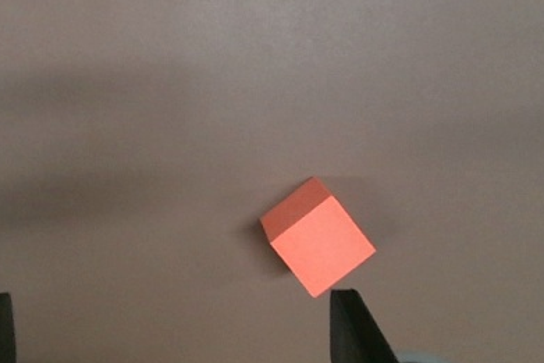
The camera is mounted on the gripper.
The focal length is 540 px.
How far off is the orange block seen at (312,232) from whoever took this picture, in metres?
Approximately 0.419 m.
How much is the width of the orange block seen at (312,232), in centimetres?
Somewhere near 6.0 cm.
